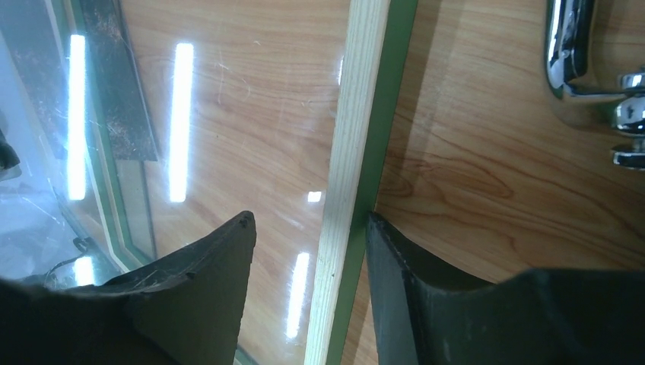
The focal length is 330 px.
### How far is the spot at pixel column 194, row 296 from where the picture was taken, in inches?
3.0 in

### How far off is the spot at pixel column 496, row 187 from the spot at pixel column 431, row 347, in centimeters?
7.3 cm

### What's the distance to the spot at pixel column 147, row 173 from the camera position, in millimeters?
326 mm

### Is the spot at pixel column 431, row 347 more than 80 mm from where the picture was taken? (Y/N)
N

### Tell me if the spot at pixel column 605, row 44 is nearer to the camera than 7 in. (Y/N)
Y

